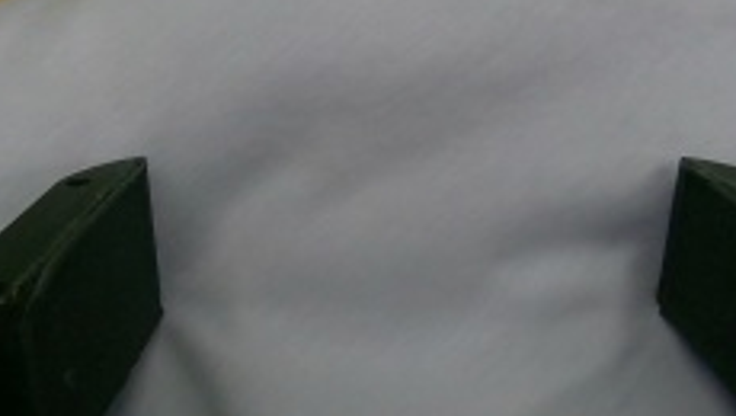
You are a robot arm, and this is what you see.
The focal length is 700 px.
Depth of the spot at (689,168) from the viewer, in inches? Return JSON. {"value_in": 3.7}
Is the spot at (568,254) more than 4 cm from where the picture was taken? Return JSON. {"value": true}
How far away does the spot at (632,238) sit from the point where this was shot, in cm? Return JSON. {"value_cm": 9.9}
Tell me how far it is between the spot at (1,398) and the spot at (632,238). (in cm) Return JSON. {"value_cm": 8.0}
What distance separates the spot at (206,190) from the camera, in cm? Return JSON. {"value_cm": 10.7}
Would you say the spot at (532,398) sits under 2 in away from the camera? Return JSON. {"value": false}
